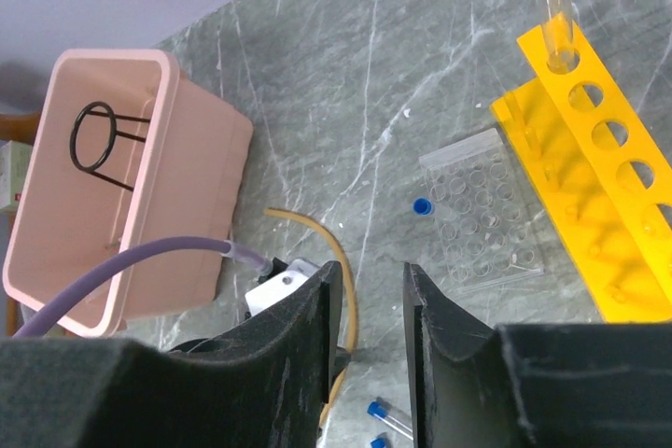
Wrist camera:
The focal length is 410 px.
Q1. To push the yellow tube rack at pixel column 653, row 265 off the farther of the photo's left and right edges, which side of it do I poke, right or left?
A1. Right.

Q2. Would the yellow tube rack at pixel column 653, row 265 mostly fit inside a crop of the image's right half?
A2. Yes.

